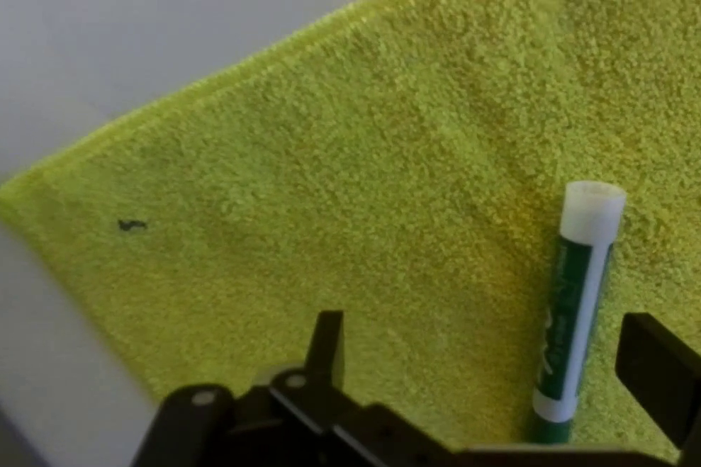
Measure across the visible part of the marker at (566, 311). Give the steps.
Actual span ≈ 1.7 cm
Endpoints: (548, 309), (597, 317)
Apparent span = √((597 - 548)² + (317 - 309)²) = 50 px
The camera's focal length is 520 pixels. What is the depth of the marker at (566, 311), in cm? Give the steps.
Distance = focal length · actual span / apparent span = 520 · 1.7 / 50 = 17.7 cm
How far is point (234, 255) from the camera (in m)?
0.206
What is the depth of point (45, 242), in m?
0.212
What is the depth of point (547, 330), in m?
0.196
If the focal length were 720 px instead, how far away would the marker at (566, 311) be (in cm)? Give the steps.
Distance = focal length · actual span / apparent span = 720 · 1.7 / 50 = 24.5 cm
